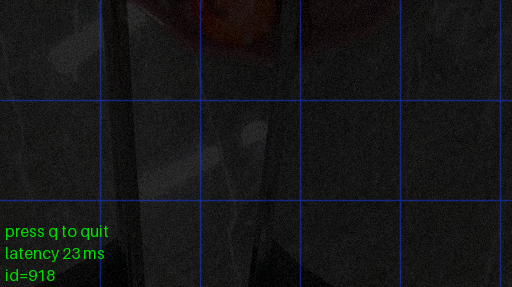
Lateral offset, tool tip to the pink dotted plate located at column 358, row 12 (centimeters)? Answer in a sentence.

The lateral shift required before the jaws line up with the pink dotted plate located at column 358, row 12 is 8 centimeters right.

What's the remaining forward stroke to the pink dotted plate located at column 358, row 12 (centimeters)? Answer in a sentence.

Only counting the approach direction, the pink dotted plate located at column 358, row 12 is forward of the fingertip plane by 14 centimeters.

